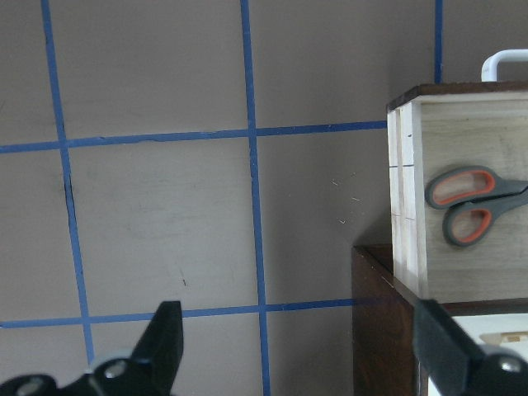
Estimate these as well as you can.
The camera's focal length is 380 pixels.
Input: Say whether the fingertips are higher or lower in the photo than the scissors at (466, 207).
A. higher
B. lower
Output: B.
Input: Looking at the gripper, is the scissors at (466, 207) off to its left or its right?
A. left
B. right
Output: B.
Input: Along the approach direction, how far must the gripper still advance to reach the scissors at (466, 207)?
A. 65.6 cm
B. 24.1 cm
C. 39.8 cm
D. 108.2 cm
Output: B.
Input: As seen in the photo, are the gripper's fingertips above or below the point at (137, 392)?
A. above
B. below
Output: A.
